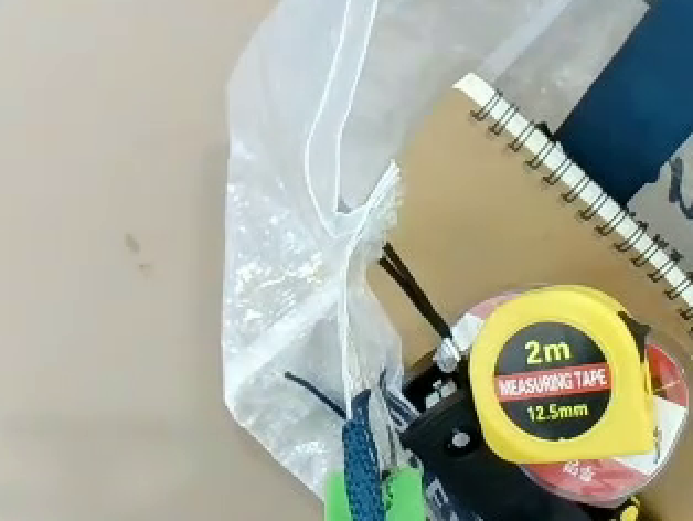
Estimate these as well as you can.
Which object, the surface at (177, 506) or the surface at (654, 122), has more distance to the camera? The surface at (177, 506)
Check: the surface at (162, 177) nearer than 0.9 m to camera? Yes
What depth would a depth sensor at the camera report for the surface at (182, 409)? 0.37 m
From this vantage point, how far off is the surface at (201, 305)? 0.38 m
